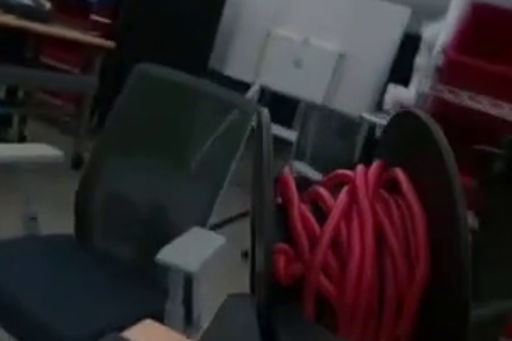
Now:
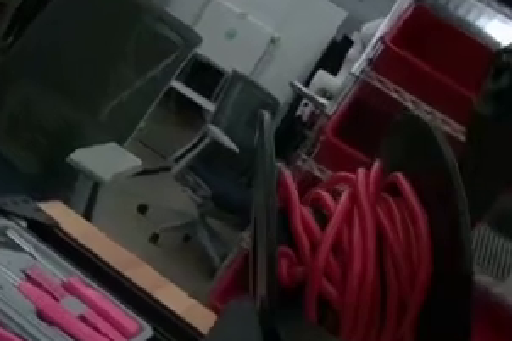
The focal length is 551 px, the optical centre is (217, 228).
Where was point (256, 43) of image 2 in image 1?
[324, 65]
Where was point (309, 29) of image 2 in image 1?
[374, 35]
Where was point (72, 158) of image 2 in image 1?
[158, 258]
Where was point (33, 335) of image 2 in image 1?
out of view
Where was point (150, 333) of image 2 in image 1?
out of view
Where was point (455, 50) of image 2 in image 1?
out of view
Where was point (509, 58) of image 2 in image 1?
moved
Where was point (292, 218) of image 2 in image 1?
on the gripper
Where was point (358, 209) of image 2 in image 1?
on the gripper
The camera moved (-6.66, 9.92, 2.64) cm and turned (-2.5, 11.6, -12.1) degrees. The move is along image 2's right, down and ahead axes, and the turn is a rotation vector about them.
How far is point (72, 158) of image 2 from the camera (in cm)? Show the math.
In image 1: (158, 258)
Lens distortion: small
With the camera's turn undone = (158, 258) rotated by (2.5, -11.6, 12.1) degrees = (39, 209)
Disparity in y = 209 - 158 = 51 px
Pixels from centre = 209 - 228 = -19 px
Depth = (focal length * move down - pixels from centre * move ahead) / disparity = (551 * 9.92 - (-19) * 2.64) / 51 = (5465.92 - (-50.16)) / 51 = 5516.08 / 51 = 108.2 cm
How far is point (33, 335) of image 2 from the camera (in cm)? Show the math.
In image 1: out of view, so can't triangulate
Depth: about 44.4 cm
